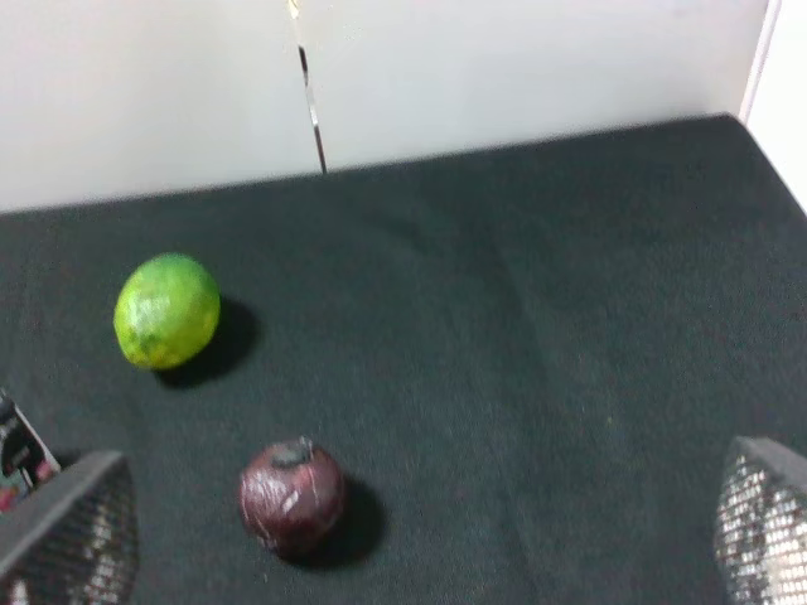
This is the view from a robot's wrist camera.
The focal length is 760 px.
Operator: Hey, quick question: would the maroon ball be narrow enough for the gripper if the fingers open to 80 mm? Answer yes or no.
Robot: Yes.
Operator: The maroon ball won't move. To reach it, does the lime go up or down in the image?
Robot: Down.
Operator: If the robot picked up the maroon ball, would it need to carry it left or right to reach the lime?
Robot: Left.
Operator: is a 47 mm opening between the fingers wide enough for the lime? Answer yes or no.
Robot: No.
